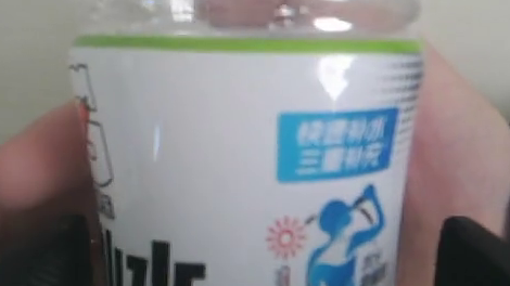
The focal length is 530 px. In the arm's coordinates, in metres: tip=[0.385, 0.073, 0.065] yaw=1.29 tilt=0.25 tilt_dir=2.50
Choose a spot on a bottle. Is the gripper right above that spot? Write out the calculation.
Bottle: pixel (222, 111)
Where the gripper would land: (269, 256)
Offset right in the picture ≈ -0.013 m
Offset up in the picture ≈ 0.038 m
Picture right, in the arm's axes = (cos(yaw), sin(yaw)) = (cos(1.29), sin(1.29)) = (0.277, 0.961)
Picture up, in the arm's axes = (-sin(yaw), cos(yaw)) = (-0.961, 0.277)
Move = offset right × picture right + offset up × picture up = -0.013 × (0.277, 0.961) + 0.038 × (-0.961, 0.277) = (-0.040, -0.002) m
Target = tip + move = (0.385, 0.073) + (-0.040, -0.002) = (0.345, 0.071) m
Length of the move = √((-0.040)² + (-0.002)²) = 0.040 m
Lined up (within 0.02 m)? 0.040 ≥ 0.02, so no
